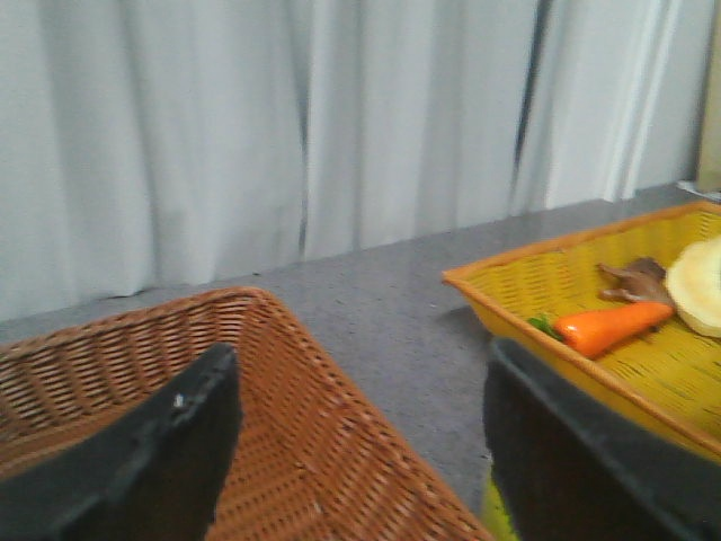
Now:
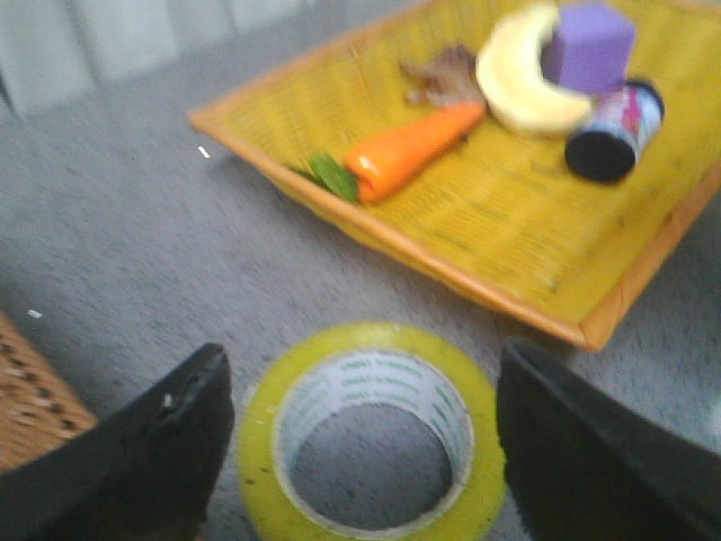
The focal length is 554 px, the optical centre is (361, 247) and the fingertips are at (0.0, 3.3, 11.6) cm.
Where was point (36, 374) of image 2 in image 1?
[359, 400]
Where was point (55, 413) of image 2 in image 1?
[375, 423]
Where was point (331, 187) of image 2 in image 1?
[550, 334]
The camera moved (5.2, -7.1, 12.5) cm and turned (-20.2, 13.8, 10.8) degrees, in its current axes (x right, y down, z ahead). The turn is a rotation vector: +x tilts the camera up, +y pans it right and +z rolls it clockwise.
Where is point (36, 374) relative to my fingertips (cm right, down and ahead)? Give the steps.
Match in image 1: (359, 400)
Lens distortion: small
With the camera's turn undone = (359, 400) rotated by (20.2, -13.8, -10.8) degrees = (235, 213)
Shift in x = 235 - 36 = 199 px
Pixels from centre = 235 - 361 = -126 px
Depth = (focal length · move right - pixels from centre · move ahead) / shift = (554 · 5.2 - (-126) · 12.5) / 199 = (2880.8 - (-1575)) / 199 = 4455.8 / 199 = 22.4 cm
Right of the camera = (x - centre x) · depth / focal length = (36 - 361) · 22.4 / 554 = -13.1 cm
Down from the camera = (y - centre y) · depth / focal length = (374 - 247) · 22.4 / 554 = 5.1 cm
Offset = (right, down, depth) - fingertips = (-13.1, 5.1, 22.4) - (0.0, 3.3, 11.6) = (-13.1, 1.8, 10.8) cm
Between the fingers? no
